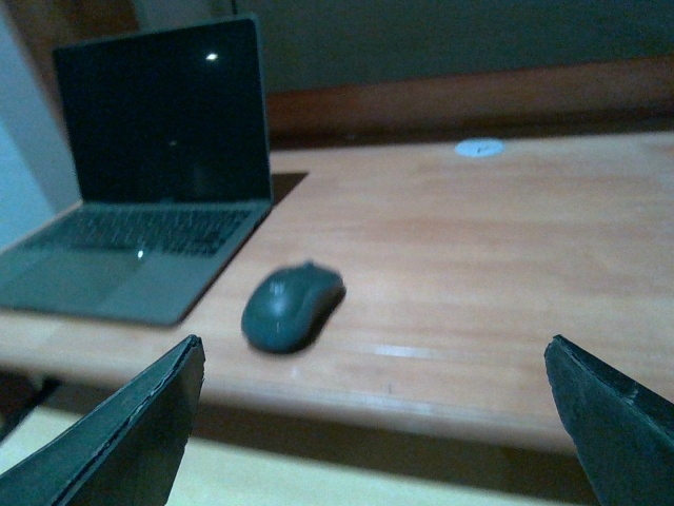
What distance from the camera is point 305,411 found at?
26.9 cm

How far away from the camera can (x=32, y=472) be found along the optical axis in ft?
0.20

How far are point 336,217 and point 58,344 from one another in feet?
0.95

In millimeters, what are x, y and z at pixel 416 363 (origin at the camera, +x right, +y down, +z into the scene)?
(52, 69, 276)

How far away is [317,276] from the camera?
321 mm

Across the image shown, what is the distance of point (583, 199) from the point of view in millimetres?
430

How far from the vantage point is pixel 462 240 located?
0.40m

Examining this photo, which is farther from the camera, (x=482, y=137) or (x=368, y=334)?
(x=482, y=137)

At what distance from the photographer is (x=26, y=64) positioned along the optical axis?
58.0 centimetres

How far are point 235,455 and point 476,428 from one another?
0.622ft

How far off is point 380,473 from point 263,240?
25.7cm

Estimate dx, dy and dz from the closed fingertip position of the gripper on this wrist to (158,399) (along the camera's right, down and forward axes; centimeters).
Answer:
(-4.1, 0.4, -2.2)

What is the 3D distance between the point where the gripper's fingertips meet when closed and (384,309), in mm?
229

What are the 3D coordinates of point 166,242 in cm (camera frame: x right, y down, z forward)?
(-18.1, -1.6, 44.6)

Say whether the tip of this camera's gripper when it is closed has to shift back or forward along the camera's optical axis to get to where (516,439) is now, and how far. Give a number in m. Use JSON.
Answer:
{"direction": "forward", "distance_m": 0.135}

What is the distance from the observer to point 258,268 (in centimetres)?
40.4

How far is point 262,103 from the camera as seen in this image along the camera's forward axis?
467 millimetres

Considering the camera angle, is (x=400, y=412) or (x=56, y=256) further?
(x=56, y=256)

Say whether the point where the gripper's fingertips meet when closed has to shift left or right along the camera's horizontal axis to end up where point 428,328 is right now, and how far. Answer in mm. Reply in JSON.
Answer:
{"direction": "right", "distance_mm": 58}

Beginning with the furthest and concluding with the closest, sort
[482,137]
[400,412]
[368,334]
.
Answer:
[482,137]
[368,334]
[400,412]

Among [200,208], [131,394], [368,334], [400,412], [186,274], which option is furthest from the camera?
[200,208]

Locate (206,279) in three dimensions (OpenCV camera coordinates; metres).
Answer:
(-0.116, 0.020, 0.375)

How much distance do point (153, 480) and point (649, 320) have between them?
1.033ft

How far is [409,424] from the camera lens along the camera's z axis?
250 mm

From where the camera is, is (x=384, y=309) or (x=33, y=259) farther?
(x=33, y=259)

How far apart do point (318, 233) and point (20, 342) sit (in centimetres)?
28.5

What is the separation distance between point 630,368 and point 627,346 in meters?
0.02
